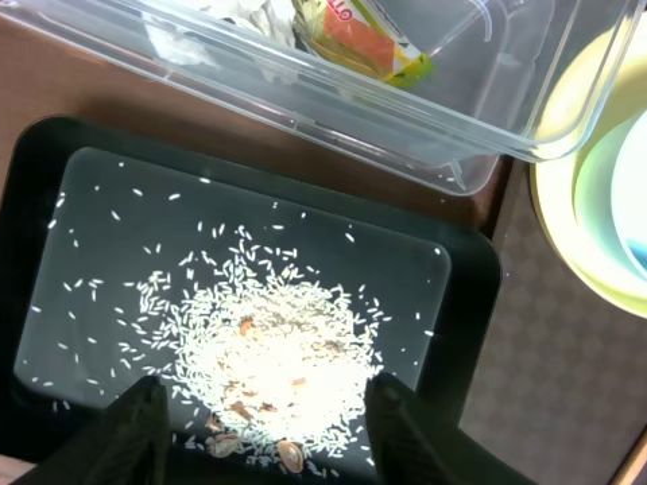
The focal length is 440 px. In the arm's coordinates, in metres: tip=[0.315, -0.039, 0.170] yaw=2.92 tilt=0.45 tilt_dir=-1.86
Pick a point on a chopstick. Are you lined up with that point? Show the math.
Chopstick: pixel (634, 465)
Spot straight below the gripper: (251, 295)
Error right in the image ≈ 0.243 m
Error up in the image ≈ -0.107 m
Image right, in the arm's axes = (cos(yaw), sin(yaw)) = (cos(2.92), sin(2.92)) = (-0.976, 0.220)
Image up, in the arm's axes = (-sin(yaw), cos(yaw)) = (-0.220, -0.976)
Move = error right × image right + error up × image up = 0.243 × (-0.976, 0.220) + (-0.107) × (-0.220, -0.976) = (-0.214, 0.158) m
Target = tip + move = (0.315, -0.039) + (-0.214, 0.158) = (0.101, 0.119) m
Distance to move = √((-0.214)² + 0.158²) = 0.266 m
Lined up (within 0.02 m)? 0.266 ≥ 0.02, so no
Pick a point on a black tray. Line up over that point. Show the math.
Black tray: pixel (8, 423)
Spot straight below the gripper: (251, 295)
Error right in the image ≈ -0.145 m
Error up in the image ≈ -0.078 m
Image right, in the arm's axes = (cos(yaw), sin(yaw)) = (cos(2.92), sin(2.92)) = (-0.976, 0.220)
Image up, in the arm's axes = (-sin(yaw), cos(yaw)) = (-0.220, -0.976)
Move = error right × image right + error up × image up = -0.145 × (-0.976, 0.220) + (-0.078) × (-0.220, -0.976) = (0.159, 0.044) m
Target = tip + move = (0.315, -0.039) + (0.159, 0.044) = (0.474, 0.005) m
Distance to move = √(0.159² + 0.044²) = 0.165 m
Already lined up (within 0.02 m)? 0.165 ≥ 0.02, so no
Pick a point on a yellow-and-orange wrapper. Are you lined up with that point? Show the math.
Yellow-and-orange wrapper: pixel (347, 28)
Spot straight below the gripper: (251, 295)
Error right in the image ≈ 0.055 m
Error up in the image ≈ 0.157 m
Image right, in the arm's axes = (cos(yaw), sin(yaw)) = (cos(2.92), sin(2.92)) = (-0.976, 0.220)
Image up, in the arm's axes = (-sin(yaw), cos(yaw)) = (-0.220, -0.976)
Move = error right × image right + error up × image up = 0.055 × (-0.976, 0.220) + 0.157 × (-0.220, -0.976) = (-0.088, -0.141) m
Target = tip + move = (0.315, -0.039) + (-0.088, -0.141) = (0.227, -0.180) m
Distance to move = √((-0.088)² + (-0.141)²) = 0.166 m
Lined up (within 0.02 m)? 0.166 ≥ 0.02, so no
